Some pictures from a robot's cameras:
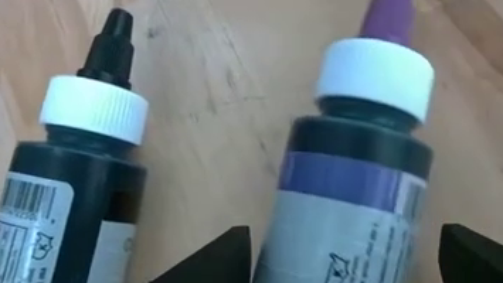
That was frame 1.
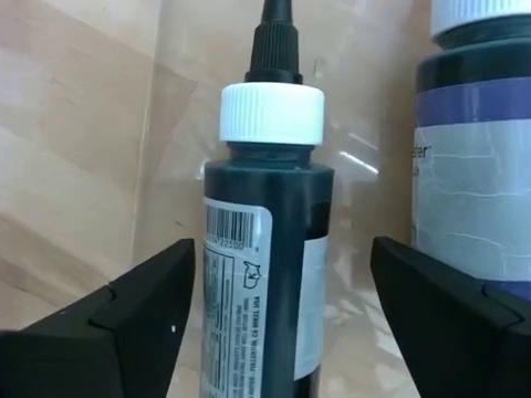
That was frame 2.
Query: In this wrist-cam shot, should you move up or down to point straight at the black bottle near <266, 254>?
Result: up
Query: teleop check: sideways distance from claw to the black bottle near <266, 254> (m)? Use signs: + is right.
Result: -0.008
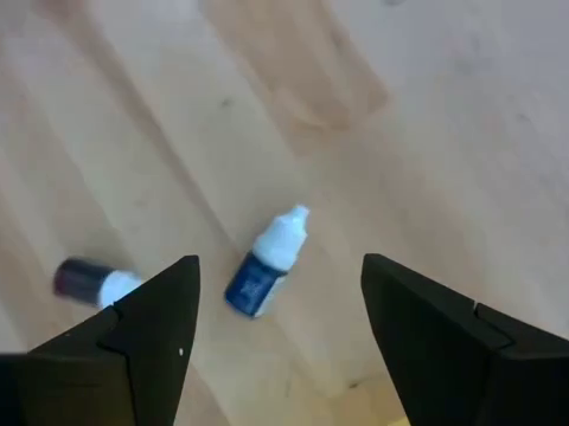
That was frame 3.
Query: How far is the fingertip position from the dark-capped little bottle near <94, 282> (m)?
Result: 0.101
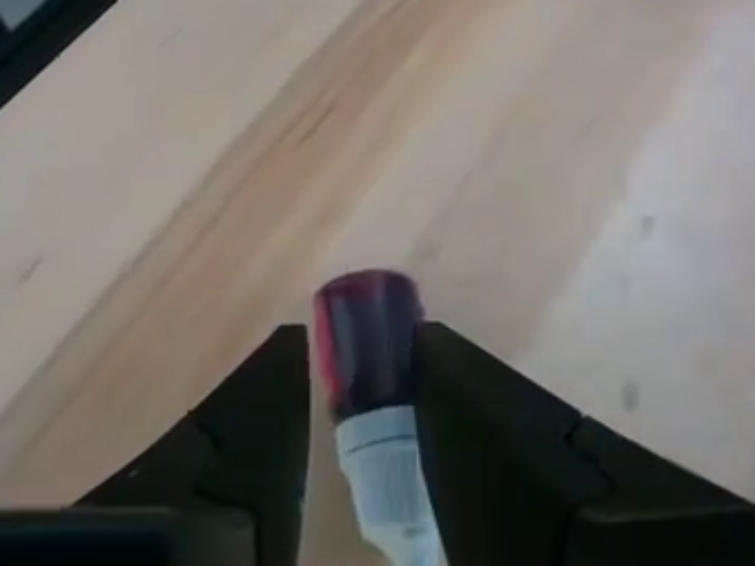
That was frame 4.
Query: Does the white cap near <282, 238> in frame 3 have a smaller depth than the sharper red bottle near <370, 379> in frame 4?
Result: no
